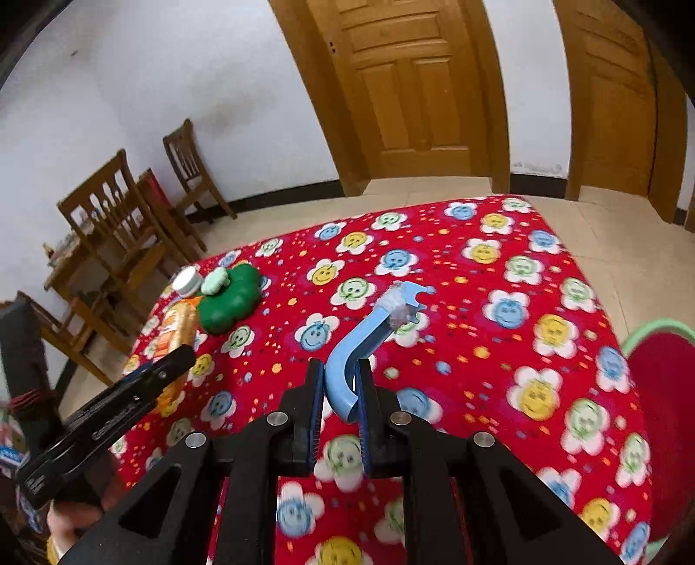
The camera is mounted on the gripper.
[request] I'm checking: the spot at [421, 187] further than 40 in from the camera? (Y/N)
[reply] Y.
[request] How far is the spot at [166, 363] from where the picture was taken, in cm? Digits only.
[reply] 15.2
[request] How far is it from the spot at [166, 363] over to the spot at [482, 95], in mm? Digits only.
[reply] 1607
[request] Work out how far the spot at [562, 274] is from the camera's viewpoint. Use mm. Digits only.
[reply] 180
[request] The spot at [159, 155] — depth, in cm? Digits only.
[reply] 171.2
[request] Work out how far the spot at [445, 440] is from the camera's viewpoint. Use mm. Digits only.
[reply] 70
